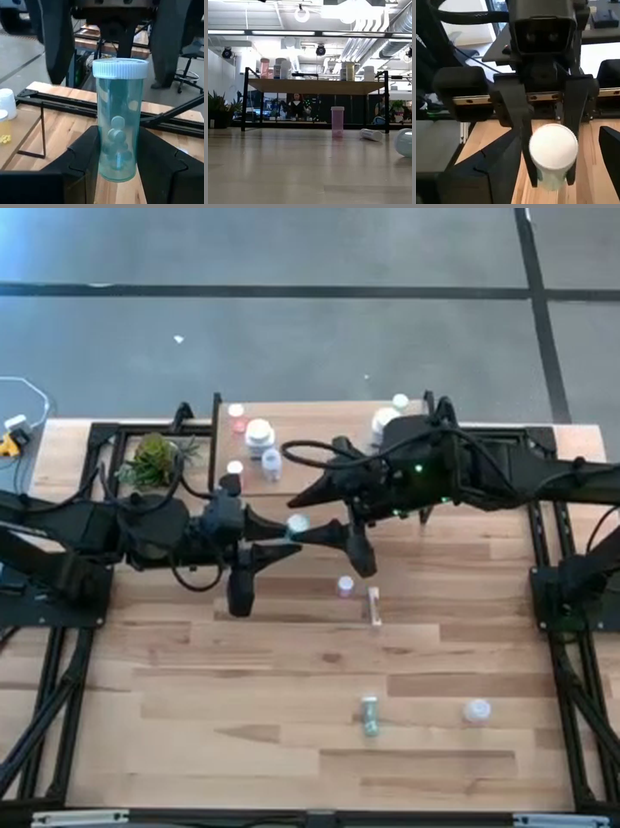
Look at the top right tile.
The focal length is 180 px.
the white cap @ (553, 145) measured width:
24 mm
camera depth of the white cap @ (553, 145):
93 mm
